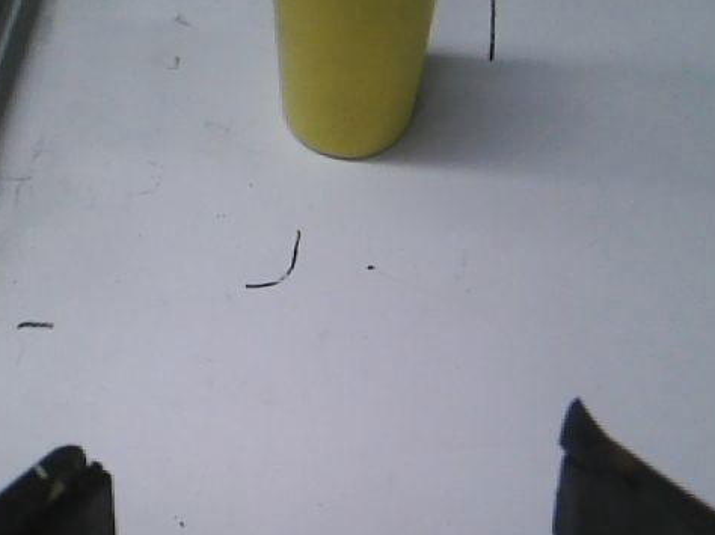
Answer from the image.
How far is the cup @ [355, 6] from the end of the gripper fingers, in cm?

I estimate 19 centimeters.

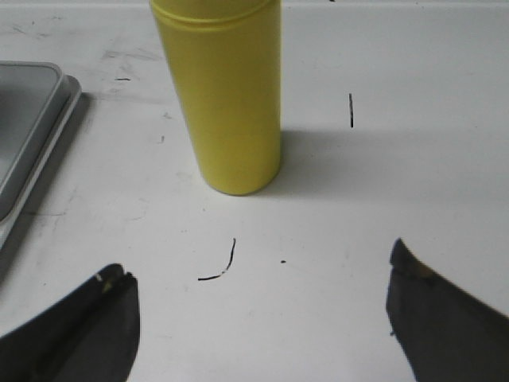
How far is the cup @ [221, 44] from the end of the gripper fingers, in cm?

I estimate 11 centimeters.

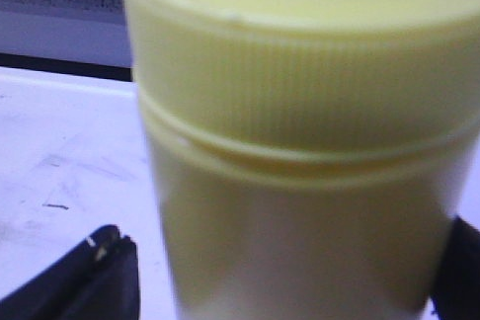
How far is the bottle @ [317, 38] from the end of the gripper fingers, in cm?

I estimate 6 centimeters.

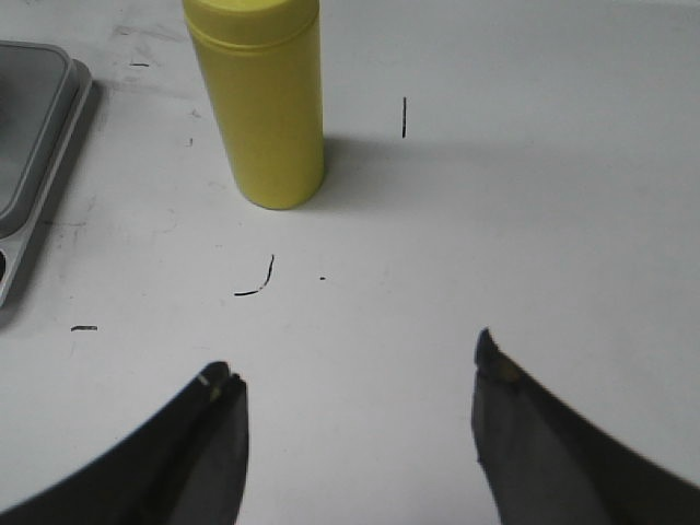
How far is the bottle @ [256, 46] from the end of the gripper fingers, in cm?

I estimate 18 centimeters.

